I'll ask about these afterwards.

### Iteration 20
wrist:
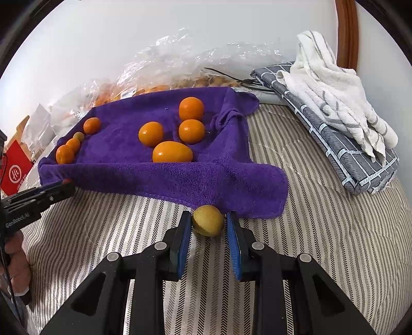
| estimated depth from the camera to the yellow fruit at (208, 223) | 11cm. |
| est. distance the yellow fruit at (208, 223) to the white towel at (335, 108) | 21cm. |
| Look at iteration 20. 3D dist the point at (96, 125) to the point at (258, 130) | 31cm. |

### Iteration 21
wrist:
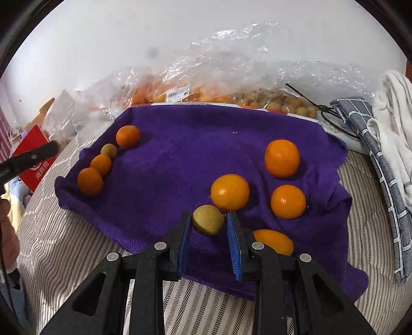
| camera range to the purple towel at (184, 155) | 21cm. |
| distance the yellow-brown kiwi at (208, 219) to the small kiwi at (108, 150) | 19cm. |

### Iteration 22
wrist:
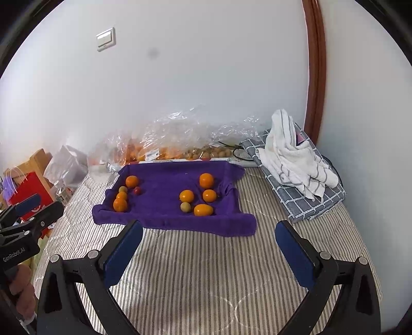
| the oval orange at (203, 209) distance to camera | 34cm. |
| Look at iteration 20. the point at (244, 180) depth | 12cm. |
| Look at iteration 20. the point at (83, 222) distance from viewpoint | 13cm. |
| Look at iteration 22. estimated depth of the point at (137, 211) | 37cm. |
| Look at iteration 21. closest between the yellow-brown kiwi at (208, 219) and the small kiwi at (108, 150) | The yellow-brown kiwi. |
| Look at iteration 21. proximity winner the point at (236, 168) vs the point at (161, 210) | The point at (161, 210). |
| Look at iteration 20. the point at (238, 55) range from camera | 25cm. |
